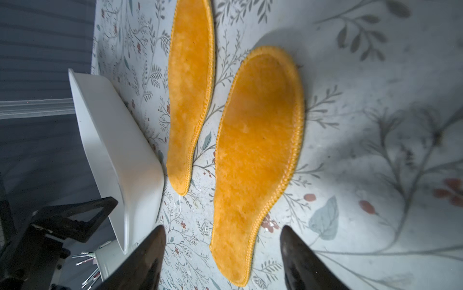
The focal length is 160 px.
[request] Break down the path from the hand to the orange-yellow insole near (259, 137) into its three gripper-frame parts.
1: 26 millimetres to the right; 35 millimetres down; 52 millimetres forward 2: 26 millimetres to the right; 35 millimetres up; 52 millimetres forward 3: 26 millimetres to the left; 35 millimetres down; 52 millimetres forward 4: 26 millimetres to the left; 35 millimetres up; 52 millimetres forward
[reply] 2
